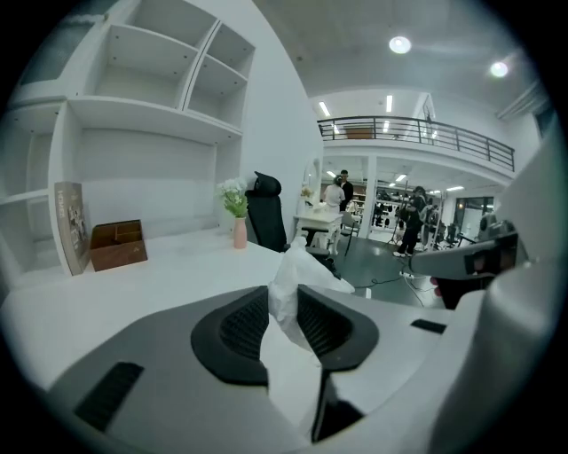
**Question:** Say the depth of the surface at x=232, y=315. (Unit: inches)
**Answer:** 2.6 inches.

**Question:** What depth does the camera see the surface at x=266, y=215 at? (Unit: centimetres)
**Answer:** 96.1 centimetres.

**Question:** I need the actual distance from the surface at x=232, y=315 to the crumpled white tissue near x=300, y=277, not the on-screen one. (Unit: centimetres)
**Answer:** 7.0 centimetres.

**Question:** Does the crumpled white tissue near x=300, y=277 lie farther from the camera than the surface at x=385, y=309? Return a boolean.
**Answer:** True

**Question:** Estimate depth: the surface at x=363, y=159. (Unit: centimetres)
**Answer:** 311.4 centimetres.

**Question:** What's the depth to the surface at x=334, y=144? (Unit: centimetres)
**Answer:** 324.0 centimetres.

